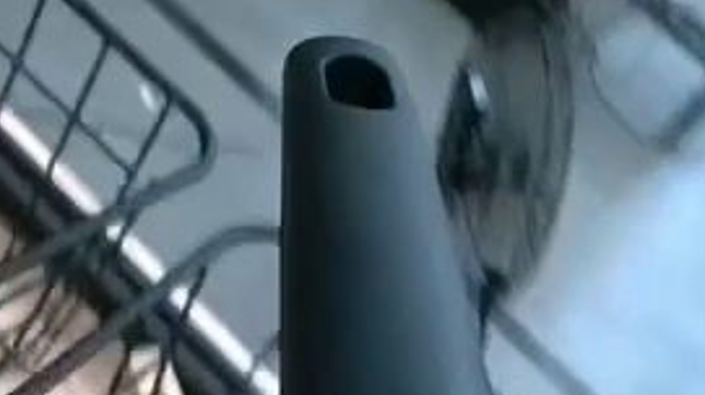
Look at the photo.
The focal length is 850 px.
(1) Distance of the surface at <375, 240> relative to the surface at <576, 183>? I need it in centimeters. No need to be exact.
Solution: 235 centimeters
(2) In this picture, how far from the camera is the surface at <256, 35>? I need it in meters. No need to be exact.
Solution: 2.14 meters
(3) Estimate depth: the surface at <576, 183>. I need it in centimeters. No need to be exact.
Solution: 238 centimeters
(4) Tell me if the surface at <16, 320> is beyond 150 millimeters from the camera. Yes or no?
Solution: yes
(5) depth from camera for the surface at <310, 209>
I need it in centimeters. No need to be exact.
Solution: 11 centimeters
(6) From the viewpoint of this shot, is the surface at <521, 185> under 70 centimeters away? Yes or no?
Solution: no
